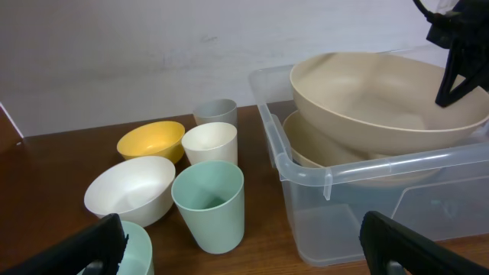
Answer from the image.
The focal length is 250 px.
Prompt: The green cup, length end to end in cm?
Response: Approximately 9.8 cm.

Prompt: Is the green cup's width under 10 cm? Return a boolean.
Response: True

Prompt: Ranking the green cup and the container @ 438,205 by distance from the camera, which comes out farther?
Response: The green cup.

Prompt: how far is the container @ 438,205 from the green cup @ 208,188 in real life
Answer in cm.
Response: Approximately 22.5 cm.

